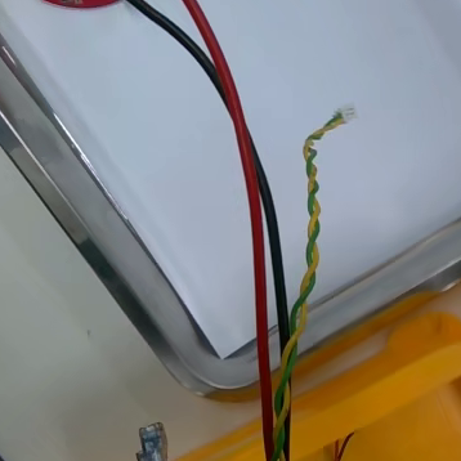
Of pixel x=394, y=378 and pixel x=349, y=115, pixel x=349, y=115 is lower.
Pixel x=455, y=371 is 66 mm above the tabletop.
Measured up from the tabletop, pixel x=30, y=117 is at 19 mm.
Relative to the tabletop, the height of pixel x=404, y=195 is 0 mm.
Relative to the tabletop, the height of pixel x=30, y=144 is 29 mm.
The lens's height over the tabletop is 280 mm.
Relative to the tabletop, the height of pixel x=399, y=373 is 66 mm.
